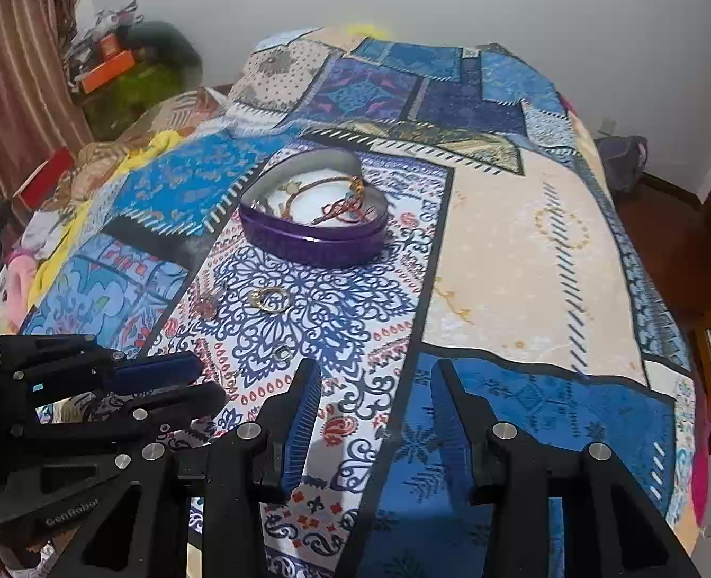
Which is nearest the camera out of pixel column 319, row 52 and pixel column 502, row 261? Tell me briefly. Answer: Looks like pixel column 502, row 261.
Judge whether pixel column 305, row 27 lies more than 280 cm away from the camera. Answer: No.
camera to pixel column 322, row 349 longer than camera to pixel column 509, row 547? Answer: Yes.
